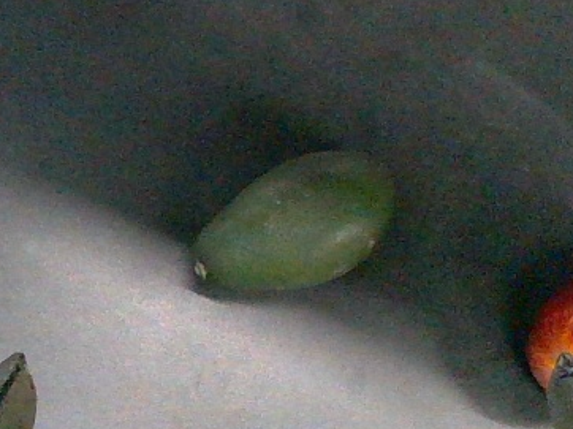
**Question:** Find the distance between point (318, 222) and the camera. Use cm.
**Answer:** 28.1 centimetres

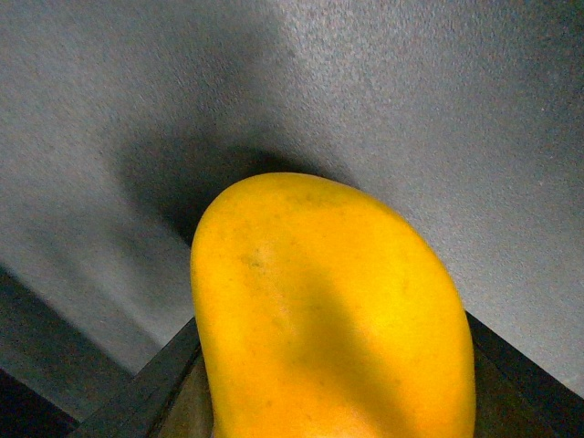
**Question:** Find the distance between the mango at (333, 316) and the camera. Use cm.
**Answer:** 6.5 centimetres

